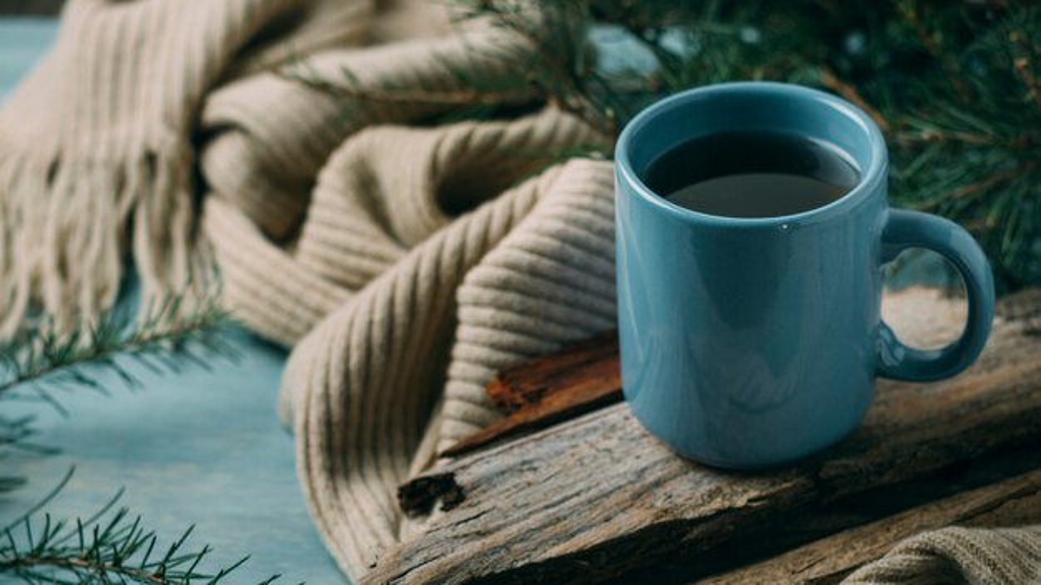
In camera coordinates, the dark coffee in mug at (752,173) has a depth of 25.1 inches.
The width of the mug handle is 1.4 inches.
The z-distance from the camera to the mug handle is 24.3 inches.
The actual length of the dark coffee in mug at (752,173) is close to 2.7 inches.
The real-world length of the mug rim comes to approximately 3.2 inches.
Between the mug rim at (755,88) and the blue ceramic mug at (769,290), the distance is 3.0 inches.
